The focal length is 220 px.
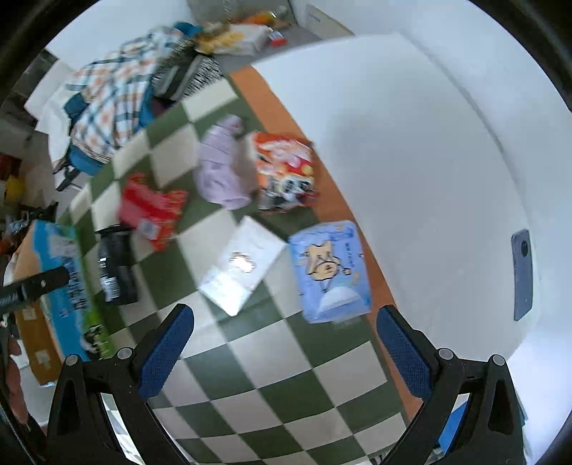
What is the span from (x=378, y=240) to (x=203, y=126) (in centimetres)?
25.8

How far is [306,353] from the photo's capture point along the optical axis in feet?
0.735

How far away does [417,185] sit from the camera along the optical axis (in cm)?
22.1

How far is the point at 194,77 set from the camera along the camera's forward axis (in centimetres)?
57.5

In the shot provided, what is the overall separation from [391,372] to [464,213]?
0.730 ft

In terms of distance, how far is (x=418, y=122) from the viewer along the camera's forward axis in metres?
0.223

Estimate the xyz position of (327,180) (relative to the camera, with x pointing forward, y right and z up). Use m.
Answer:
(0.230, 0.048, 0.068)

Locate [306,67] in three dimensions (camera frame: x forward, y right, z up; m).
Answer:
(0.240, 0.032, 0.251)

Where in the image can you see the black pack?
[116,267]

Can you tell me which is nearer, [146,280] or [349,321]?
[349,321]

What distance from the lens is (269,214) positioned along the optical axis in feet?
0.770

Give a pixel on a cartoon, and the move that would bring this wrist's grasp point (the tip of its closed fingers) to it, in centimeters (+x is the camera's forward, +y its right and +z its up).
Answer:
[331, 272], offset (6.6, 4.2, 1.0)

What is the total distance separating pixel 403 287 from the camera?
0.217 metres

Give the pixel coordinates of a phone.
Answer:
(522, 274)

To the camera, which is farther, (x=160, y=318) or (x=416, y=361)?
(x=160, y=318)

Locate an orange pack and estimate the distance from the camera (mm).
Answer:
(286,166), 192 mm

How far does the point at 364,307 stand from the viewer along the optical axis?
0.190m

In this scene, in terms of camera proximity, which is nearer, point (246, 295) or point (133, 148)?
point (246, 295)

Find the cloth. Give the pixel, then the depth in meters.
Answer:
(272, 386), 0.226 meters

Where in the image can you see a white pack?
(243, 267)

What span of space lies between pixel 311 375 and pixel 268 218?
187 mm

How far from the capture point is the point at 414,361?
6.5 centimetres

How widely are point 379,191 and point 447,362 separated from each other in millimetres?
201
